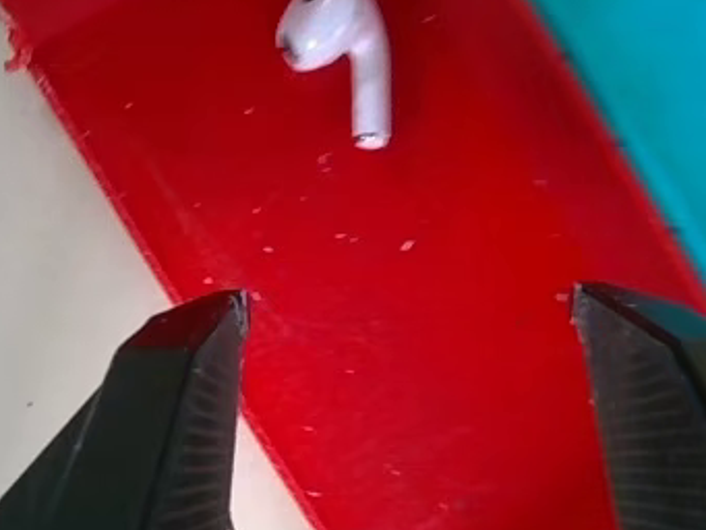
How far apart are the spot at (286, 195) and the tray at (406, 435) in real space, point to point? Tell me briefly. Somewhere around 5.5 centimeters.
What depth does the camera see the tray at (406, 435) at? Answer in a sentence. I'd estimate 16.7 centimeters.
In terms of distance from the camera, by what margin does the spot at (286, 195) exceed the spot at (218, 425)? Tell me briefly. 8.6 centimeters, approximately.
